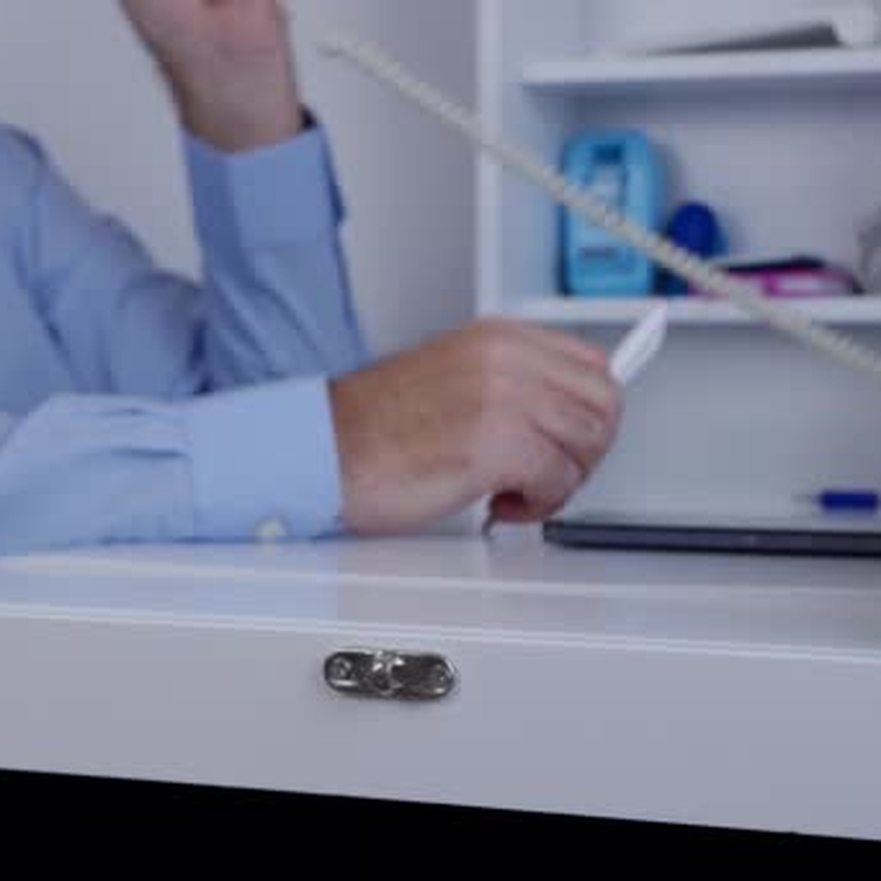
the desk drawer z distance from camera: 4 ft
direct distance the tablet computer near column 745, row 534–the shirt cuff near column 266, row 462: 1 ft
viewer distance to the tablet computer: 5 ft
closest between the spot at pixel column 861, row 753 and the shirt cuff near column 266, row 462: the spot at pixel column 861, row 753
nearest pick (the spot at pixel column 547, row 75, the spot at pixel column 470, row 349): the spot at pixel column 470, row 349
